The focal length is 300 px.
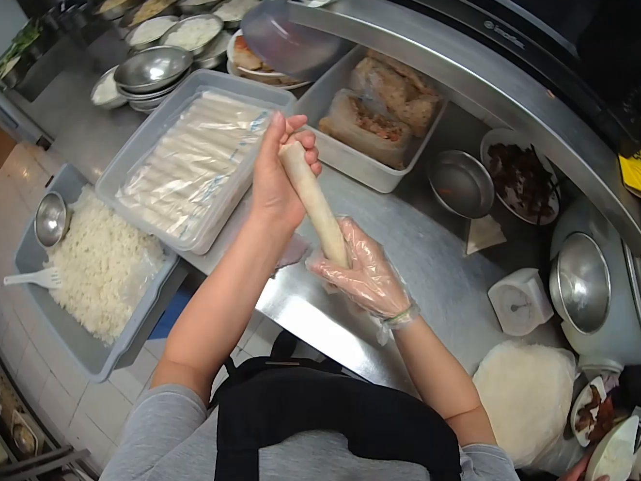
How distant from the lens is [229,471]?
0.148 meters

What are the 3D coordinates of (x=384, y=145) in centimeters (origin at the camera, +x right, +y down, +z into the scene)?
(12.2, -18.2, 54.0)

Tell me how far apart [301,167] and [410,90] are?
43.4 cm

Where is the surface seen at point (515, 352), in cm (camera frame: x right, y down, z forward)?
(39.1, 21.0, 46.8)

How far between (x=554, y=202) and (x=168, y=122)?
90.0 centimetres

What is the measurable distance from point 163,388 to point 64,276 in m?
0.734

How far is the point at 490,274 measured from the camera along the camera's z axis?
1.746ft

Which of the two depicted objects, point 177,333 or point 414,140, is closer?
point 177,333

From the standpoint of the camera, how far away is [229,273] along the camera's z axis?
0.290 metres

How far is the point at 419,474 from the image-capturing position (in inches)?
6.75

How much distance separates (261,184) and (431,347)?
0.859 feet

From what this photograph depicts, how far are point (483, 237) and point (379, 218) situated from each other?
0.725 feet

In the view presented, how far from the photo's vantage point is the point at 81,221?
0.671 meters

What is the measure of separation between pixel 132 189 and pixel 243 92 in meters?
0.318

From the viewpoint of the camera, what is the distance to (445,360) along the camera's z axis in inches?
12.57

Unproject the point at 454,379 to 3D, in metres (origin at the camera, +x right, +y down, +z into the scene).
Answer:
(0.166, 0.165, 0.306)

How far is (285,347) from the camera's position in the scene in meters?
1.192

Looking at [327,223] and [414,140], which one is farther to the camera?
[414,140]

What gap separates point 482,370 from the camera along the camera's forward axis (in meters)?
0.459

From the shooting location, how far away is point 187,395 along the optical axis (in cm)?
23.2
